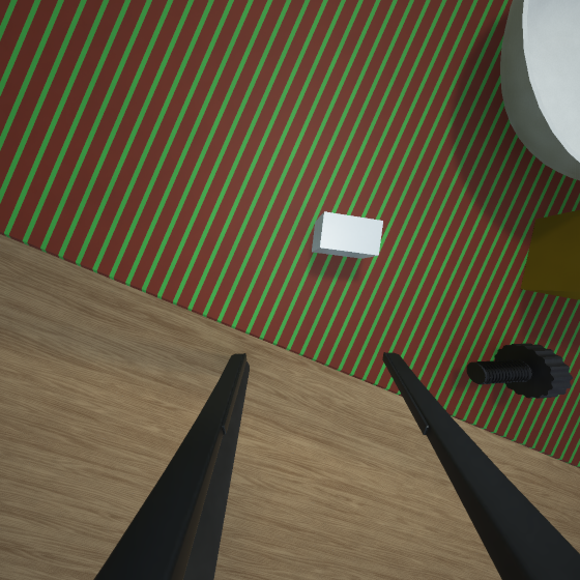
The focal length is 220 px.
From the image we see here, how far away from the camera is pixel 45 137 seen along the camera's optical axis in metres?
0.135

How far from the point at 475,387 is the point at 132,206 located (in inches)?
11.72

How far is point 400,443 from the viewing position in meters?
1.027

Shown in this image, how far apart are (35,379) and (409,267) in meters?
1.314

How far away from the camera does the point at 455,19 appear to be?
160 mm

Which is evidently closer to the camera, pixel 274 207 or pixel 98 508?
pixel 274 207

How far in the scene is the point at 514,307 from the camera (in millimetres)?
181

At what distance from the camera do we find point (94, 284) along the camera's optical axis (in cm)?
83.5

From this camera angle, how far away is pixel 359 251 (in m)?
0.137

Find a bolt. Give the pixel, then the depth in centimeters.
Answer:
(524, 369), 15.7 centimeters

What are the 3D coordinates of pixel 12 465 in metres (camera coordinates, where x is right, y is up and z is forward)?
(-1.082, -0.686, 0.844)

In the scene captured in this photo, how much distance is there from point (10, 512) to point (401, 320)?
1616mm

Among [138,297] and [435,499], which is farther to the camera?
[435,499]

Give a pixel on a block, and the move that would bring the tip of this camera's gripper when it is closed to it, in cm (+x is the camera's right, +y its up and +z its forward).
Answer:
(347,235), offset (2.4, 6.8, 2.5)

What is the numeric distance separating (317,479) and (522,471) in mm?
1086

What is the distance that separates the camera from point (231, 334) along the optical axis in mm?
906

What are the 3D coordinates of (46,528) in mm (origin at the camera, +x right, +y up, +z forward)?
(-985, -964, 872)

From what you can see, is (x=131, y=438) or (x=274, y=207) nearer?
(x=274, y=207)

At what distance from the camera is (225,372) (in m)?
0.098
